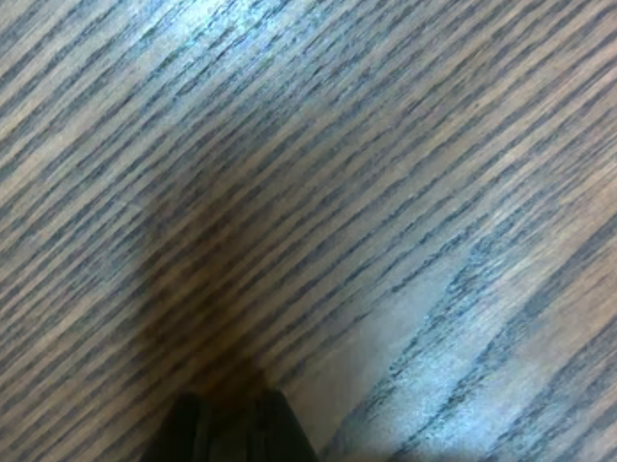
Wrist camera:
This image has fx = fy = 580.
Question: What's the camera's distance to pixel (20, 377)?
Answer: 9.3 cm

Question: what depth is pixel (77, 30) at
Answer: 8.5 cm

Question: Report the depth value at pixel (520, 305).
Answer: 9.9 cm

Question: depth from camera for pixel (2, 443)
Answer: 9.5 cm

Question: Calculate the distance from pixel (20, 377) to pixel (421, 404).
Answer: 6.8 cm

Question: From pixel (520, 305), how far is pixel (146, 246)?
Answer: 6.1 cm

